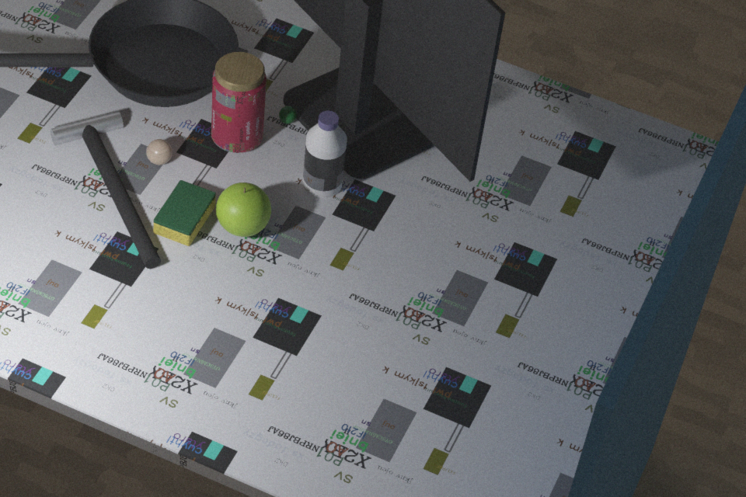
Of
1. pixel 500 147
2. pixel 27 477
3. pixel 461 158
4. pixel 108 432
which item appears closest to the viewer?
pixel 108 432

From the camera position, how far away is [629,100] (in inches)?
170.09

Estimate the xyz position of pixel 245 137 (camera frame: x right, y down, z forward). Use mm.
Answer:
(-198, -171, 2904)

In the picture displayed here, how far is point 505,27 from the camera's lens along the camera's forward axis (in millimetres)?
4445

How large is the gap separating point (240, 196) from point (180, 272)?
14.3cm

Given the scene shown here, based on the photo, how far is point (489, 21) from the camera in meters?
2.562

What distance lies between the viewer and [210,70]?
9.984ft

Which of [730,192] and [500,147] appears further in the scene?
[500,147]

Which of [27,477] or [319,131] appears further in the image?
[27,477]

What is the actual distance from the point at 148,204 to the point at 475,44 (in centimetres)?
58.0

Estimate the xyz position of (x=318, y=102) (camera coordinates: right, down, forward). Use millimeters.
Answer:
(-87, -235, 3009)

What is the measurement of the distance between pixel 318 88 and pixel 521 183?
0.368 metres

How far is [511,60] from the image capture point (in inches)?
172.15

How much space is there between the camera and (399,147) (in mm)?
2958

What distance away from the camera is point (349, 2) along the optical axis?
280.8 cm

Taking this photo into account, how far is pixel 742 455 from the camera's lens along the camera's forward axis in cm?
369.6

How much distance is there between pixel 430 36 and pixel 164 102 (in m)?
0.493
